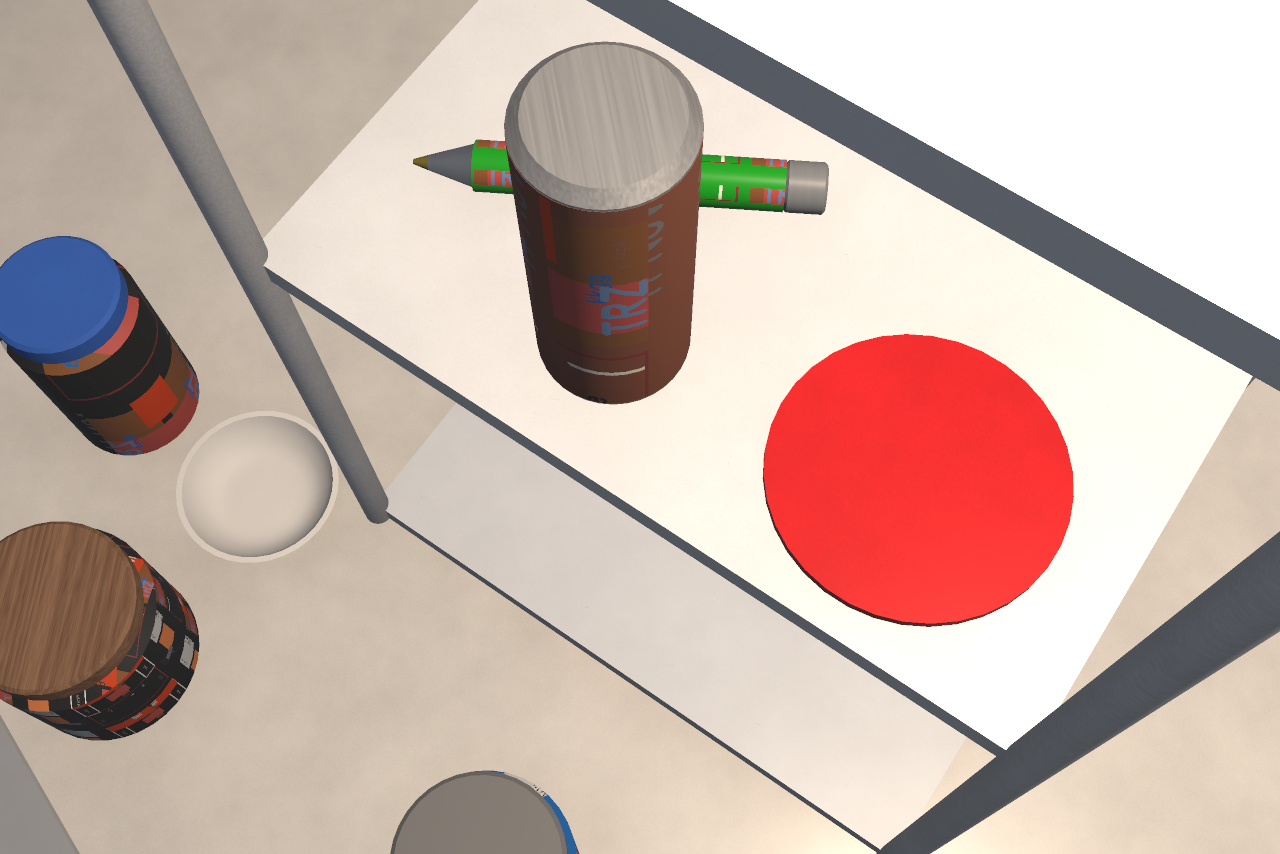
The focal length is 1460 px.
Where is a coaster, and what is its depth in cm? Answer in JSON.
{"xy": [917, 480], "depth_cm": 48.2}
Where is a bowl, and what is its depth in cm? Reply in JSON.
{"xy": [257, 486], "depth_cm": 77.6}
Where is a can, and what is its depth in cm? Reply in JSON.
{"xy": [608, 215], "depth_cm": 37.9}
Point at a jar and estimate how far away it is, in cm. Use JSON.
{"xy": [90, 632], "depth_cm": 65.1}
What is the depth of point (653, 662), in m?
0.730
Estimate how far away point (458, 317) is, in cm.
51.0
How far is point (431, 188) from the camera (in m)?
0.531
